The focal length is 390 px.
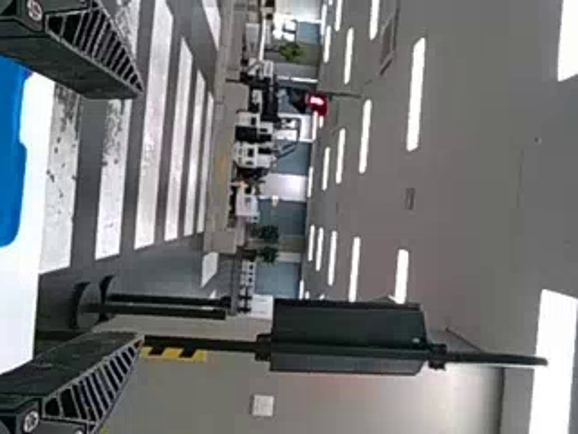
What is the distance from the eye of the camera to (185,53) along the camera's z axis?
14.104ft

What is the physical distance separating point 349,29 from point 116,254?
24.360 ft

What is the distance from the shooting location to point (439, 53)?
3752 mm

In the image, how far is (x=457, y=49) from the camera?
11.145 ft

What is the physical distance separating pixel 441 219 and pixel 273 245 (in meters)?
7.50

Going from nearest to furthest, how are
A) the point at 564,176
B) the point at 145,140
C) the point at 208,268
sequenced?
the point at 564,176 < the point at 145,140 < the point at 208,268

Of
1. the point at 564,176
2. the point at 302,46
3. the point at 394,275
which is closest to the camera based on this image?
the point at 564,176

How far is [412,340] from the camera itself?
1738mm

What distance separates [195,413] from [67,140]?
67.17 inches

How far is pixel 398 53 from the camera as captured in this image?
5.05 meters

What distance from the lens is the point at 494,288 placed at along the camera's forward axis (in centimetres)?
263.1

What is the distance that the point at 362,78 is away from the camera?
6.90 m

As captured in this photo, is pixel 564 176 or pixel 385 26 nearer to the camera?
pixel 564 176

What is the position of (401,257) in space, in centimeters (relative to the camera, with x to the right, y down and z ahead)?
(126.1, 45.5, 436.9)

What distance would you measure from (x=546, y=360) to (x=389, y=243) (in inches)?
123.25

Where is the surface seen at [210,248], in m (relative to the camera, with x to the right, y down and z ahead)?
(-1.334, 0.538, 6.660)

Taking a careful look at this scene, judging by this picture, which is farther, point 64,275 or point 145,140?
point 145,140

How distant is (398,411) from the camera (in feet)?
7.86

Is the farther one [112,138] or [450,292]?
[450,292]

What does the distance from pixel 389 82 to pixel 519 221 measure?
3.45 metres

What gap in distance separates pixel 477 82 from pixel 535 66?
0.66 metres

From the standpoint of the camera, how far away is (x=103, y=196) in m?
2.51

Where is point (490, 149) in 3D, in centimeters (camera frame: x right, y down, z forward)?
(144.3, -48.6, 278.2)
